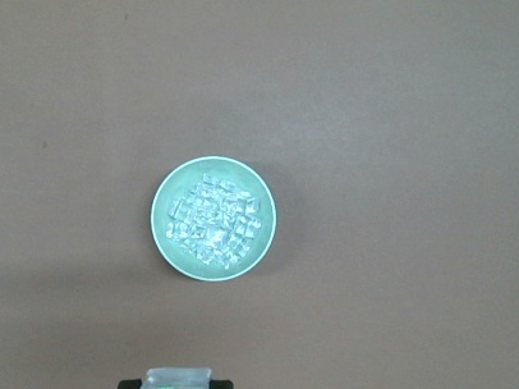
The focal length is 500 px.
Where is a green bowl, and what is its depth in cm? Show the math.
Location: (183, 179)
Opposite edges: (151, 218), (275, 218)
Apparent size = 275 − 151 = 124 px
Real size ≈ 13.6 cm
Depth = focal length × real size / apparent size = 500 × 13.6 / 124 = 54.8 cm
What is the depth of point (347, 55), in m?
0.570
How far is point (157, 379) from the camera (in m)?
0.160
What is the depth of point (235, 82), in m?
0.575
